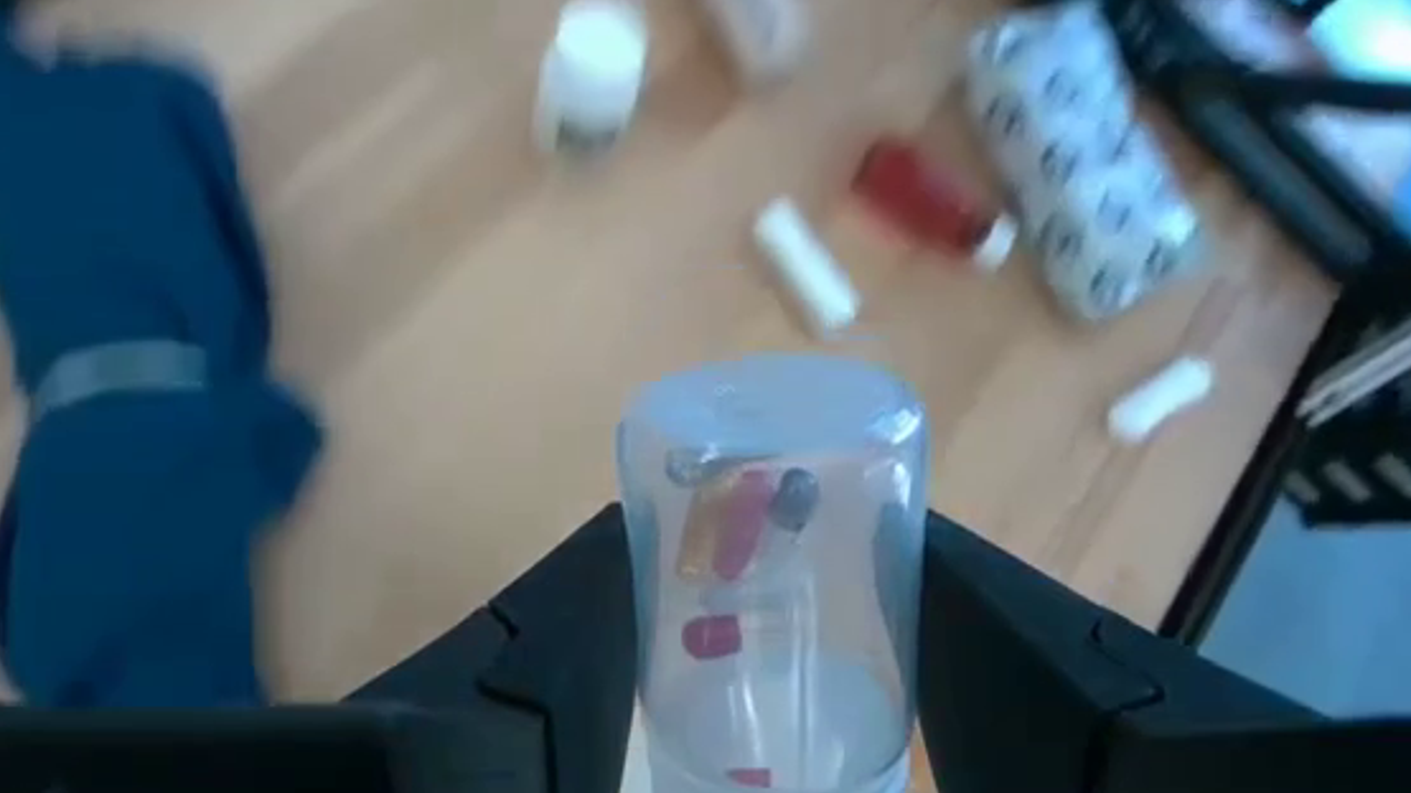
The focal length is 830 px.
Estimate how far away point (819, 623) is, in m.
0.106
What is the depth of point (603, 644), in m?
0.078
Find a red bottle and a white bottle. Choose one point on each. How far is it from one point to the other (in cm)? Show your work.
Red bottle: pixel (919, 196), depth ≈ 51.2 cm
White bottle: pixel (591, 87), depth ≈ 39.5 cm
Difference in the image plane ≈ 19.5 cm
Depth difference = 51.2 - 39.5 = 11.7 cm
Straight-line distance = √(difference in the image plane² + depth difference²) = √(19.5² + 11.7²) = 22.7 cm
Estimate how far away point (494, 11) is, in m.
0.479
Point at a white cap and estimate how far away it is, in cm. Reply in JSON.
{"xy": [997, 242], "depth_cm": 51.4}
